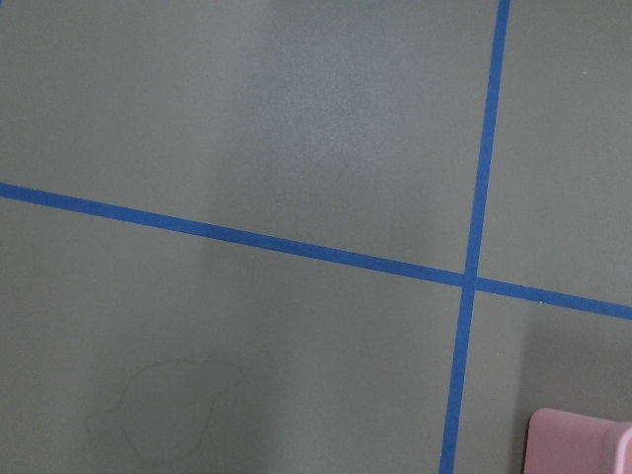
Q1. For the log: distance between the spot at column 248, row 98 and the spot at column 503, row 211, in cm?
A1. 21.6 centimeters

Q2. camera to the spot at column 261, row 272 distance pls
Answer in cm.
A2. Looks like 33.1 centimeters.

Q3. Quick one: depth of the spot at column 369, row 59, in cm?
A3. About 36.6 centimeters.

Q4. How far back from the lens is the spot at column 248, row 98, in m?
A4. Maybe 0.353 meters.

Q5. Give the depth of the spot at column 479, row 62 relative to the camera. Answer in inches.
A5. It's about 14.7 inches away.

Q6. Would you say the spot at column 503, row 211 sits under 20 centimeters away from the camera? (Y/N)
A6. N.

